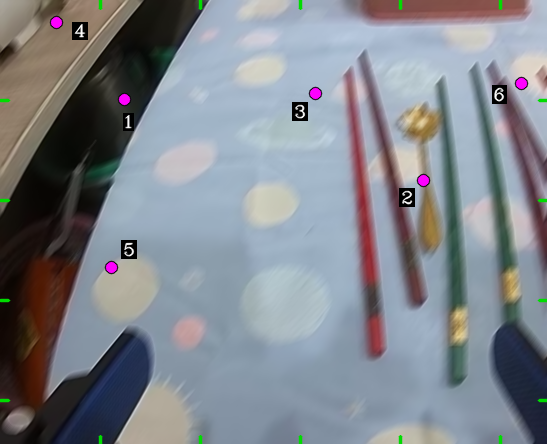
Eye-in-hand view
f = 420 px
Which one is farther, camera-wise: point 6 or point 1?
point 1

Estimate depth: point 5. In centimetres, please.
around 26.7 cm

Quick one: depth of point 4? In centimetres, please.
around 40.2 cm

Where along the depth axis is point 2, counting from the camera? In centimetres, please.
around 25.6 cm

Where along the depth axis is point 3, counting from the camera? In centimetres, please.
around 32.9 cm

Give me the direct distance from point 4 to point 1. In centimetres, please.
around 20.8 cm

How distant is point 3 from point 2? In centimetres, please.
around 12.4 cm

